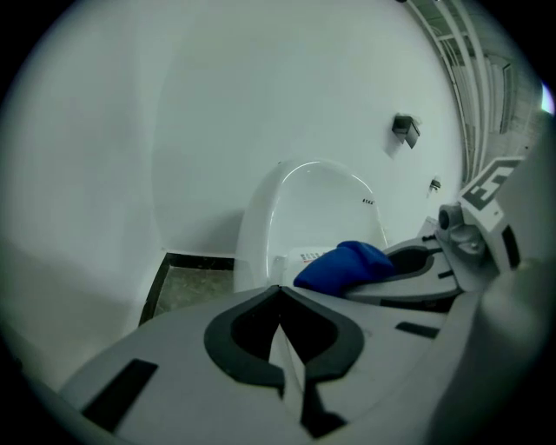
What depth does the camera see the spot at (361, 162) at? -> 57.7 cm
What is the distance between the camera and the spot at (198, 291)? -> 50.8 cm
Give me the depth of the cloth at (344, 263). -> 11.0 cm
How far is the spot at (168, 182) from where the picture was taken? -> 39.5 cm
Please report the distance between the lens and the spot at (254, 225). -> 21.5 cm
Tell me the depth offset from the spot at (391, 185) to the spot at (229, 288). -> -13.9 cm
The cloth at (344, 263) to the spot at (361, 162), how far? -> 69.0 cm
